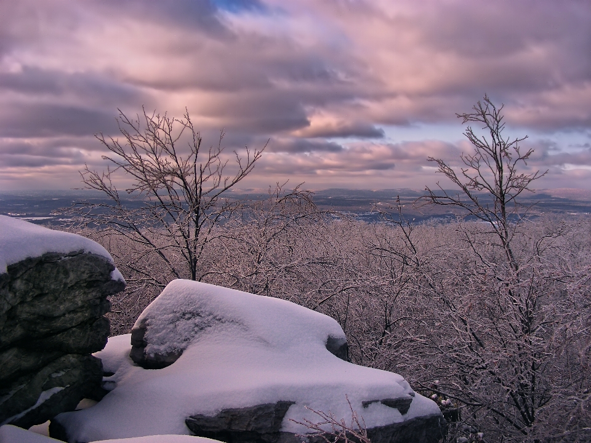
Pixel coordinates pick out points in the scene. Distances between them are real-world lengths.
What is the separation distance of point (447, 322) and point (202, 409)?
5.10 m

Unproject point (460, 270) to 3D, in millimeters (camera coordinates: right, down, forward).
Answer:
(3140, 933, 7773)

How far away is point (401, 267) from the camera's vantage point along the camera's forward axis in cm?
926

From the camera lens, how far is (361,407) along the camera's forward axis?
395 centimetres

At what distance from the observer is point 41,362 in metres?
4.21

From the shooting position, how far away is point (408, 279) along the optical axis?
8375 millimetres

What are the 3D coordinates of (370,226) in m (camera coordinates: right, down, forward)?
(3.76, 0.23, 20.47)

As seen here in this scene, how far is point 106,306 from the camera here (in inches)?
188

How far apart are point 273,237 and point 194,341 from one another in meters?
6.02

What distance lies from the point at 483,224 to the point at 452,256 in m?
1.68

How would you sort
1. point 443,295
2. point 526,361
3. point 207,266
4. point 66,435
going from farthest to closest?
point 207,266 > point 443,295 > point 526,361 > point 66,435

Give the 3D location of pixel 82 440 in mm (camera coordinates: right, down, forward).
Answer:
(-2006, 2058, 3834)

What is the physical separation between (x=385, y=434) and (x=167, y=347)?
2.49 m

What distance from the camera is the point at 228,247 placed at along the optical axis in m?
11.9

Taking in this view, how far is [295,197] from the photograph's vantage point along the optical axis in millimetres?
10680

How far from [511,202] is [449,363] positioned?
4248mm

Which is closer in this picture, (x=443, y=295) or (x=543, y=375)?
(x=543, y=375)

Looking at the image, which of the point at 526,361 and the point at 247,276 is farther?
the point at 247,276

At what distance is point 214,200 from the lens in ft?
32.2

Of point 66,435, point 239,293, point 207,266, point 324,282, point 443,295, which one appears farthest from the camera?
point 207,266

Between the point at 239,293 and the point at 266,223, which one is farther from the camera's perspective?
the point at 266,223

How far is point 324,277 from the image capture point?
9617 millimetres

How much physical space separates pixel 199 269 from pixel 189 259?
52.5 inches
